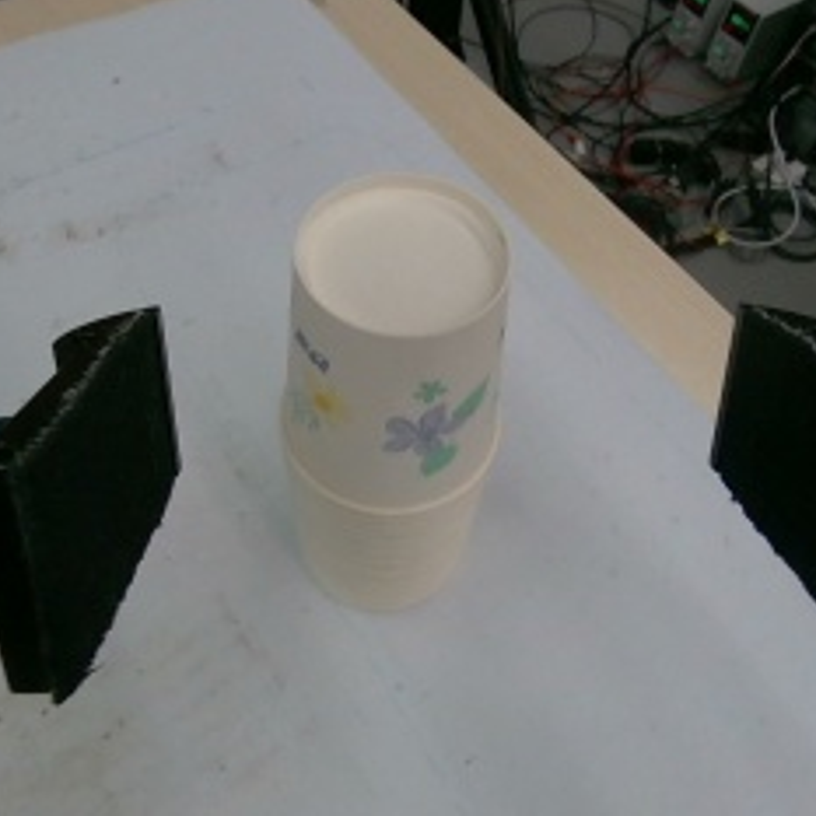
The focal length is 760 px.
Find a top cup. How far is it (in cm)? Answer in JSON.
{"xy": [404, 250], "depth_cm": 19.1}
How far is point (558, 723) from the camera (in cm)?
29.9
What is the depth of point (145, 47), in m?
0.519
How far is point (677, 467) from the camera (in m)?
0.360
